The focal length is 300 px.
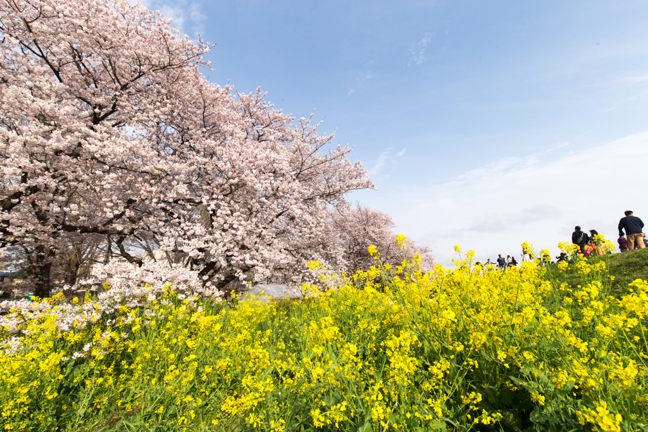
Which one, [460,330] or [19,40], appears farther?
[19,40]

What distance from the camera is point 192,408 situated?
3957 millimetres

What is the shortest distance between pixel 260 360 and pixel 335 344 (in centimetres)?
99

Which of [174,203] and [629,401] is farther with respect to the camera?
[174,203]

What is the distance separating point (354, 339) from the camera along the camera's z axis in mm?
4348

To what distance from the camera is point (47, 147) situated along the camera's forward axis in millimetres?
8766

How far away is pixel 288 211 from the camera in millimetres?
13688

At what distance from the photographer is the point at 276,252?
12617mm

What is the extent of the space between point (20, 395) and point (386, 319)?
4.97 meters

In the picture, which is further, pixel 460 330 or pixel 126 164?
pixel 126 164

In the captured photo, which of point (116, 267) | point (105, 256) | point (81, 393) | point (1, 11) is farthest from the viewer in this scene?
point (105, 256)

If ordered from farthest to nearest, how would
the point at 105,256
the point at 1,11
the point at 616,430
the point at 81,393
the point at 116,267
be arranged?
the point at 105,256 > the point at 1,11 > the point at 116,267 > the point at 81,393 > the point at 616,430

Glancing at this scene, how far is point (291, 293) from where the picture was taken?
1194cm

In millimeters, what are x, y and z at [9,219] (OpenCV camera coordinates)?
(-9796, 98, 9484)

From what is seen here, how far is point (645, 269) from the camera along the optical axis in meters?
7.68

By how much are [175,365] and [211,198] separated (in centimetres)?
843

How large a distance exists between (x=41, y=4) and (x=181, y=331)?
11.4 m

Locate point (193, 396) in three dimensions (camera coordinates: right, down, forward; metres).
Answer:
(-1.81, 2.50, 4.21)

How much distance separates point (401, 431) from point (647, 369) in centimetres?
225

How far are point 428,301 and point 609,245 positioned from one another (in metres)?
4.36

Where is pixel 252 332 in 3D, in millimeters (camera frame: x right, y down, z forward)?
(-1313, 2147, 5621)

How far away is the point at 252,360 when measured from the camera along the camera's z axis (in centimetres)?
404

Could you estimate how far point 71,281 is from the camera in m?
16.5
